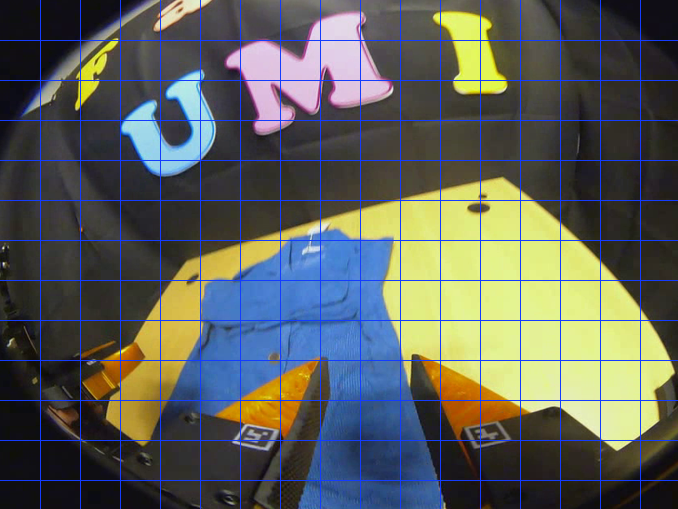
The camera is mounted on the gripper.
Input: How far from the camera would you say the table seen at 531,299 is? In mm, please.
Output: 294
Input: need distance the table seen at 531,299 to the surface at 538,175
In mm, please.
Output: 594
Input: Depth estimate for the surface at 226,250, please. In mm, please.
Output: 812
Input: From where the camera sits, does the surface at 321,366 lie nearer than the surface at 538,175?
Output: yes
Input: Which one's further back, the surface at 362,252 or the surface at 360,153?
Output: surface at 360,153
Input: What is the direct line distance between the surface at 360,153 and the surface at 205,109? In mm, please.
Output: 449
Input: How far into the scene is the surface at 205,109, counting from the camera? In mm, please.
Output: 518
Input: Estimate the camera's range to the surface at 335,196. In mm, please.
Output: 702
